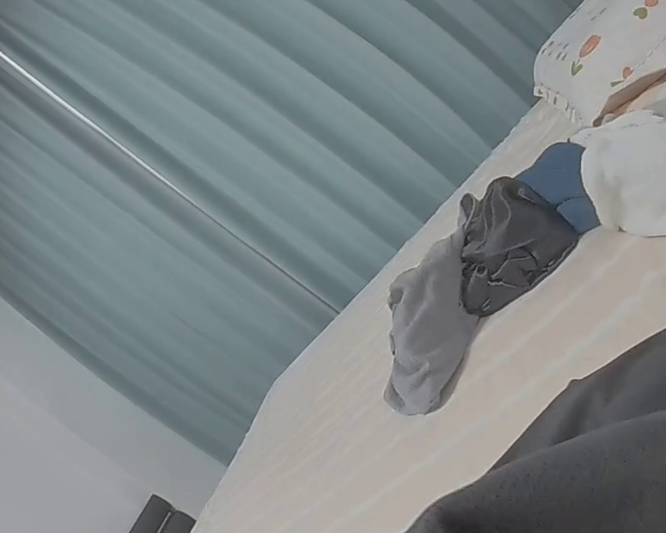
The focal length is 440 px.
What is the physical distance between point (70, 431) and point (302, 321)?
174.6 cm

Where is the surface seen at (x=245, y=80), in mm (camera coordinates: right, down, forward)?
(-345, -737, 1711)

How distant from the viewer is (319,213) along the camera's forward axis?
1886 mm

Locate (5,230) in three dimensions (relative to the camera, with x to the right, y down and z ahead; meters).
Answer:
(-2.046, -0.284, 2.453)

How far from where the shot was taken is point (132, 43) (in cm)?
174.5

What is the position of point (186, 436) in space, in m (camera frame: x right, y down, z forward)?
(-1.041, 1.156, 2.876)

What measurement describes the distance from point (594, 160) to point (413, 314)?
283mm

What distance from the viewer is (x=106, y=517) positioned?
8.088ft

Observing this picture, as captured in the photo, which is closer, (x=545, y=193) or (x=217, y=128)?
(x=545, y=193)

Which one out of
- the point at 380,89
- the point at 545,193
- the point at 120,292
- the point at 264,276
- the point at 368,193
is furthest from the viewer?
the point at 120,292

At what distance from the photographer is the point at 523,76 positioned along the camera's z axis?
143.8cm

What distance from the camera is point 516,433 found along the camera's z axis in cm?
35.3

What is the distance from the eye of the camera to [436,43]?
1.477 m

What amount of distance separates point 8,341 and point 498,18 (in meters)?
3.264

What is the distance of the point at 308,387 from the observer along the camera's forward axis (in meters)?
1.232

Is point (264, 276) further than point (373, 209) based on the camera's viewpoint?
Yes

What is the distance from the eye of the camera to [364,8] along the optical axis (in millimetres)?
1485

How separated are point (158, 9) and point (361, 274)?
140.4 centimetres

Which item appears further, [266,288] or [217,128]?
[266,288]

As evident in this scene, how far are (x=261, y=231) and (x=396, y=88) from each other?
2.758 ft

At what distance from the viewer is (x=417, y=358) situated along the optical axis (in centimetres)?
52.5

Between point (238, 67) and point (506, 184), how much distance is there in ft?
4.832

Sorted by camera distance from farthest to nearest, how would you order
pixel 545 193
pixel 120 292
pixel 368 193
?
pixel 120 292
pixel 368 193
pixel 545 193
